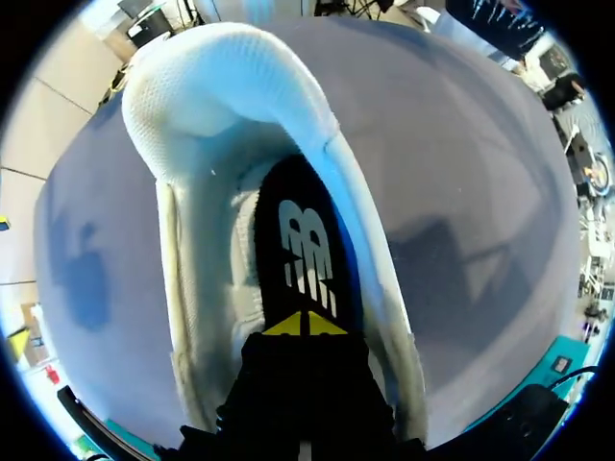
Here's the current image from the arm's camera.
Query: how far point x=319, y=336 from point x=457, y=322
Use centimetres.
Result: 15 cm
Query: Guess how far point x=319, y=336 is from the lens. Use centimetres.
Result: 8 cm
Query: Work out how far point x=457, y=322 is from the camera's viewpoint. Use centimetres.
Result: 13 cm
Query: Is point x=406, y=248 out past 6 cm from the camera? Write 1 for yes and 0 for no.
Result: 1
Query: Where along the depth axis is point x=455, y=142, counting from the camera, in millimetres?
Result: 141 mm
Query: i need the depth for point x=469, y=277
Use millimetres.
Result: 135 mm
